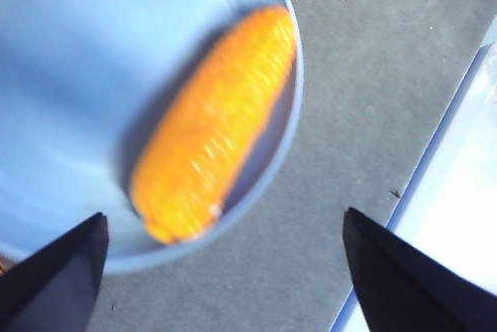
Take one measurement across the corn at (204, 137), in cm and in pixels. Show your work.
Real span ≈ 14.6 cm
Endpoints: (153, 236), (273, 7)
Span in the image = sqrt((273 - 153)^2 + (236 - 7)^2) = 259 px
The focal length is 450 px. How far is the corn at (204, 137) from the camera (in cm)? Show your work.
Depth = focal length * real span / span in the image = 450 * 14.6 / 259 = 25.4 cm
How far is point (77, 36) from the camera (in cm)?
25.2
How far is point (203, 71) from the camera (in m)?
0.257
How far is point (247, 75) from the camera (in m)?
0.251
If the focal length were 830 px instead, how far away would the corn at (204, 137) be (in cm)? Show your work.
Depth = focal length * real span / span in the image = 830 * 14.6 / 259 = 46.8 cm
